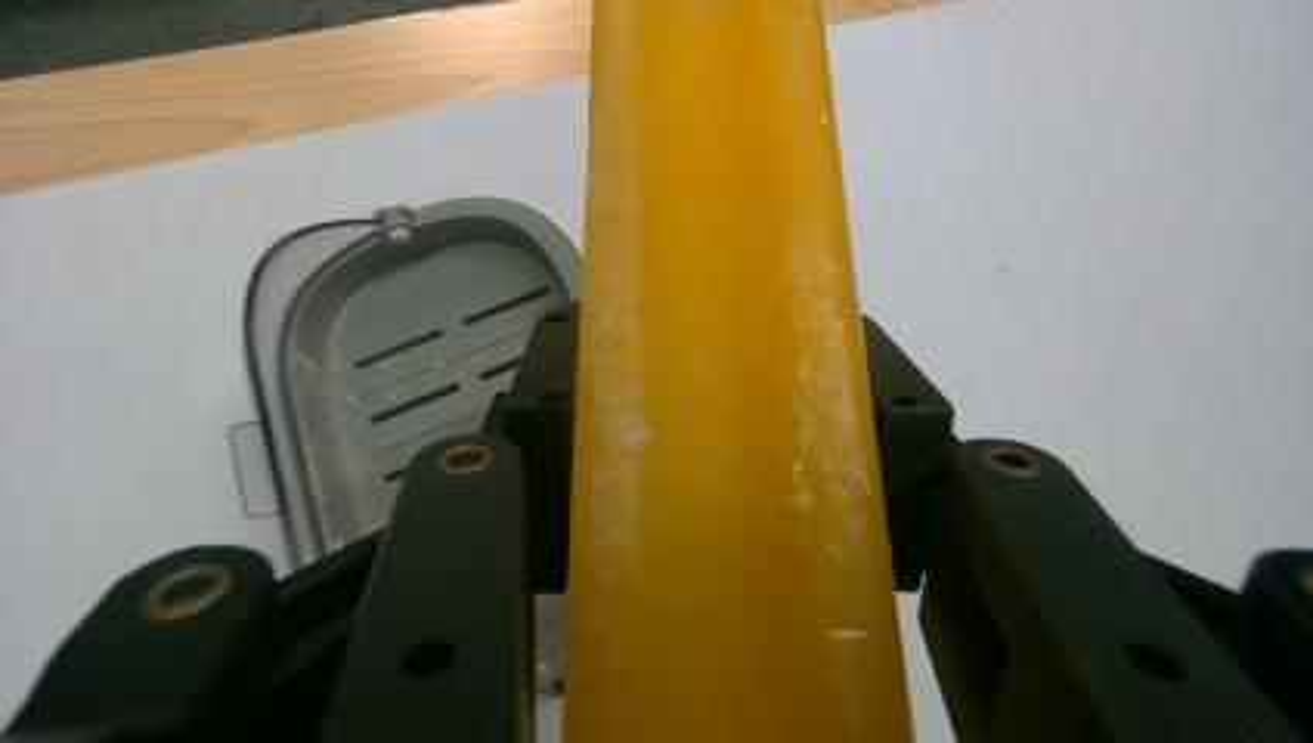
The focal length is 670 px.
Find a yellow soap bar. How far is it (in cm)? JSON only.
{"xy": [732, 639], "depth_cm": 6.7}
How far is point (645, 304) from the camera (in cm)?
7.9
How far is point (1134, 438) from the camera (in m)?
0.247
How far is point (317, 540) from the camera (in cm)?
15.7
